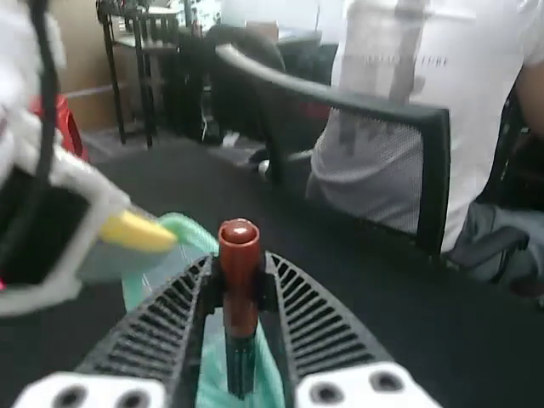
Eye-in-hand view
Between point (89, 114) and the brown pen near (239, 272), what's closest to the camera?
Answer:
brown pen near (239, 272)
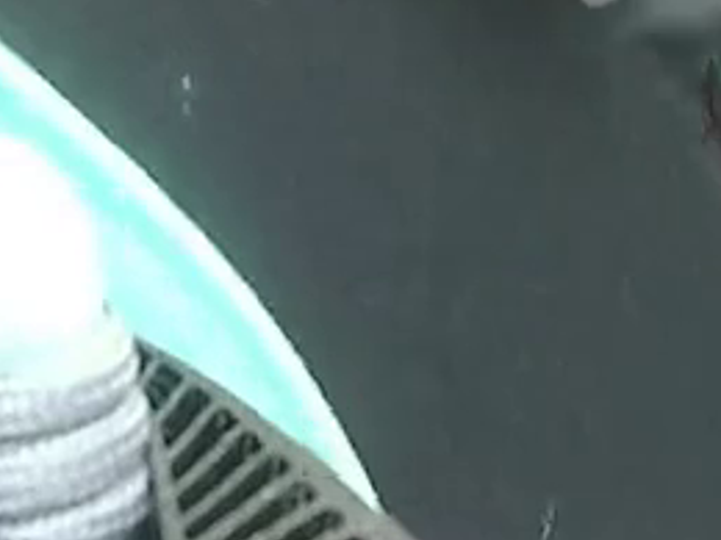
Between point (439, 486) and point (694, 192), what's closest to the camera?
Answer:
point (439, 486)
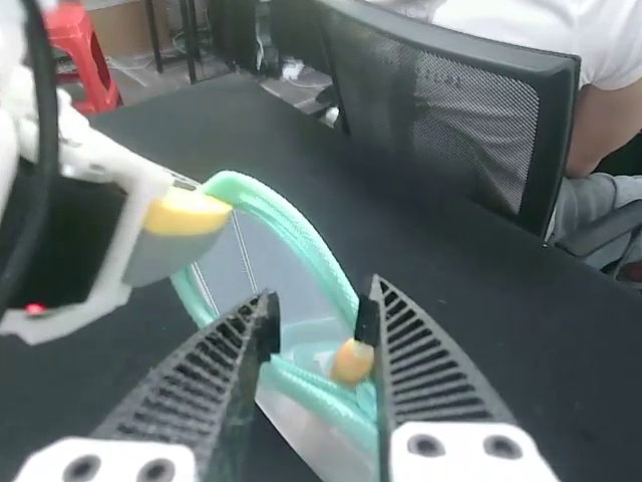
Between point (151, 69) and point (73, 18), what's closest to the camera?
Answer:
point (73, 18)
